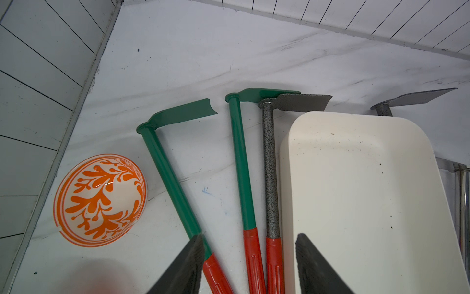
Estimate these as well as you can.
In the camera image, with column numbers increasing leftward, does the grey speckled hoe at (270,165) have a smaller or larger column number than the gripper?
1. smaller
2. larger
1. smaller
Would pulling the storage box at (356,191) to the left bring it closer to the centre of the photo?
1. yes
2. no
1. yes
